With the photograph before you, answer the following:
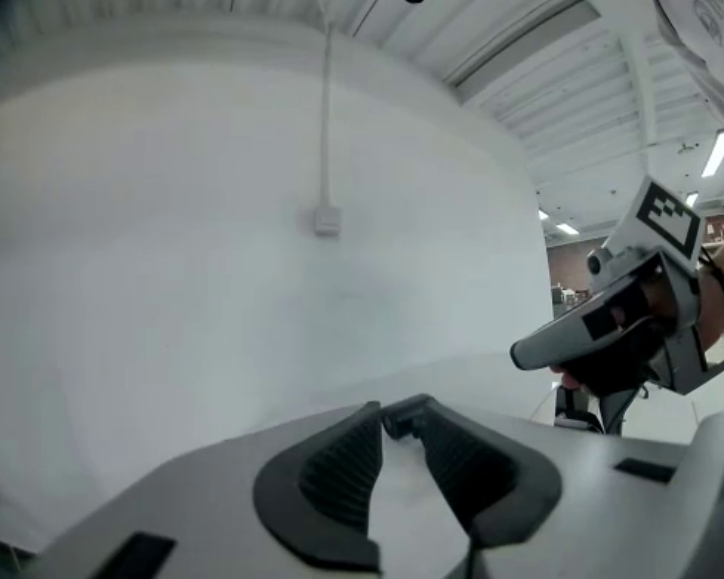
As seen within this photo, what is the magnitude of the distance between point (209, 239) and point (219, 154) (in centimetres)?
29.1

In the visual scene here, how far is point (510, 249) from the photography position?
4.055ft

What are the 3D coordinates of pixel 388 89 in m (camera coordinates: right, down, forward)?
(0.104, -1.056, 0.946)

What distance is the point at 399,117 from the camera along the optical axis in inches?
37.51

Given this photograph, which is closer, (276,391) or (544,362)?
(544,362)

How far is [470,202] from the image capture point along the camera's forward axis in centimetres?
110.0

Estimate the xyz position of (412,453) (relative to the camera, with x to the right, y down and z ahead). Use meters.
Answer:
(0.084, 0.302, 0.345)

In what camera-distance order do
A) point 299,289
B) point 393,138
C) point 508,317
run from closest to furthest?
point 299,289 < point 393,138 < point 508,317

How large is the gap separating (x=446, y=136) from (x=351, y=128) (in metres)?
0.618

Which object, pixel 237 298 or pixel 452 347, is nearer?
pixel 237 298

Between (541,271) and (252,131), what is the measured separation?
2002mm

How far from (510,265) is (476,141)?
87.7 cm

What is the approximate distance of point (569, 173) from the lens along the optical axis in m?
1.956

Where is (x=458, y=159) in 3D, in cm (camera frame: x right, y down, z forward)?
(53.3, -76.2, 110.6)

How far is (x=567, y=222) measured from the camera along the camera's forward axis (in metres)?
3.351

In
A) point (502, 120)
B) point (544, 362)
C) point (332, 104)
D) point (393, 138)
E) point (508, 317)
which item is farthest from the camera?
point (502, 120)

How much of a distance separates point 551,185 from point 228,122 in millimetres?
3616

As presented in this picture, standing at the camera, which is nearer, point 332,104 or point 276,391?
point 276,391

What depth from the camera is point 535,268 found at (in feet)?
4.541

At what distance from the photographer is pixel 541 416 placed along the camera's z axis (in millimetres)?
518

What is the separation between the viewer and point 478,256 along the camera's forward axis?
1.083 meters

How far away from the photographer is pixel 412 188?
0.934m

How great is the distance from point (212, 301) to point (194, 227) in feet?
0.739
